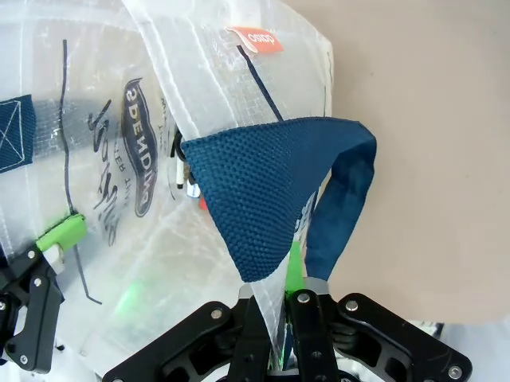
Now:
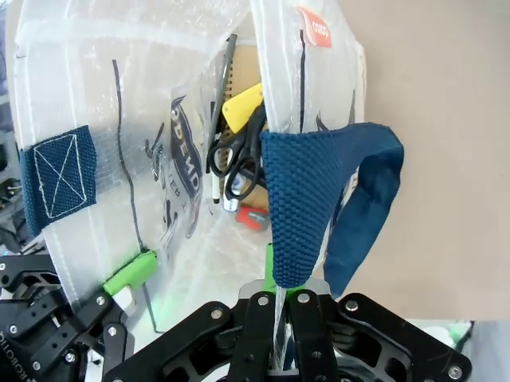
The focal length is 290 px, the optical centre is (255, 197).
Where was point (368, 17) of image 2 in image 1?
[342, 12]
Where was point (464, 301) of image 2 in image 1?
[427, 300]
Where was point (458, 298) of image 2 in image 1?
[421, 296]
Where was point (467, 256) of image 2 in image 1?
[430, 254]
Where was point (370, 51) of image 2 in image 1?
[340, 44]
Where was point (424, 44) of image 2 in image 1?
[395, 41]
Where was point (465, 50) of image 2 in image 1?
[437, 50]
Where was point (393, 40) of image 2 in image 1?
[364, 35]
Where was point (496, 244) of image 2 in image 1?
[461, 244]
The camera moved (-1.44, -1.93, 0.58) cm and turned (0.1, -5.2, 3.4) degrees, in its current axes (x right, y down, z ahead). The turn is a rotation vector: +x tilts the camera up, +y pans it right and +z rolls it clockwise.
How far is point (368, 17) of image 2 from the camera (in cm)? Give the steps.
In image 1: (342, 12)
Lens distortion: too large to triangulate
Depth by eye ≈ 26.9 cm
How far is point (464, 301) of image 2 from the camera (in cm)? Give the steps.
In image 1: (427, 300)
Lens distortion: too large to triangulate
Depth by eye ≈ 40.0 cm
